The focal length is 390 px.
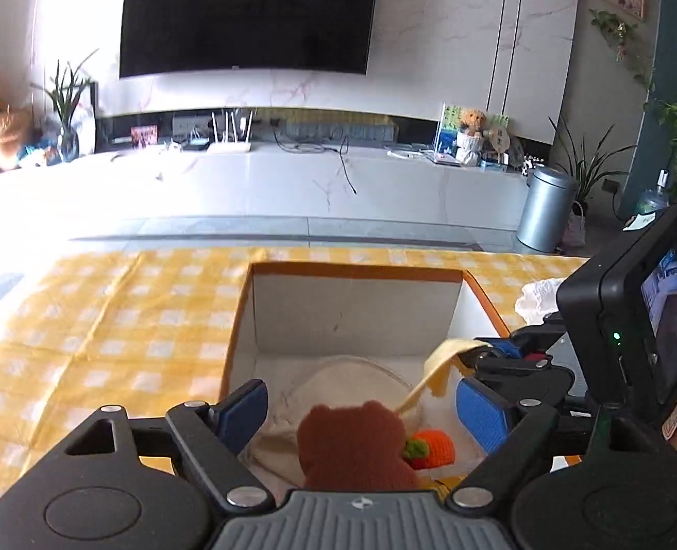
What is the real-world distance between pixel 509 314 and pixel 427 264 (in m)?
0.16

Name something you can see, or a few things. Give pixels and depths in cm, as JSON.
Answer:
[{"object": "brown plush bear", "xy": [355, 449], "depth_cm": 23.2}, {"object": "open box", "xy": [360, 310], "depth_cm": 37.5}, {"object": "small knitted orange carrot", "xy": [435, 447], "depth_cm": 26.7}]

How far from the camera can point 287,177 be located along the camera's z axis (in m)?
1.68

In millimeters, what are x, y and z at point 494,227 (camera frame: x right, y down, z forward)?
(810, -257, 1890)

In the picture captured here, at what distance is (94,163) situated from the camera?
1516 mm

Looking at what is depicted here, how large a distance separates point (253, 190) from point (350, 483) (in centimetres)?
161.4

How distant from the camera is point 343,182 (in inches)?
67.54

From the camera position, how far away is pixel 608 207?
2.19 metres

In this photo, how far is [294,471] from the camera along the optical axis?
10.81 inches

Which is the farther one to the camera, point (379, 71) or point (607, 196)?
point (607, 196)

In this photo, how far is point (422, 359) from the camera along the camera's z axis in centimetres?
40.6

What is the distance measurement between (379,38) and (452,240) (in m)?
1.04

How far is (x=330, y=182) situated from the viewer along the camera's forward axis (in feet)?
5.60

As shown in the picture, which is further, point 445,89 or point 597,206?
point 597,206

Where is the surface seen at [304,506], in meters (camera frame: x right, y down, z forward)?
(-0.006, 0.040, 0.057)

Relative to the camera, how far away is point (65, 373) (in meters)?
0.33

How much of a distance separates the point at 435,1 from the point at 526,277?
1.63 m

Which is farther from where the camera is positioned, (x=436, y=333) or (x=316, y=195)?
(x=316, y=195)
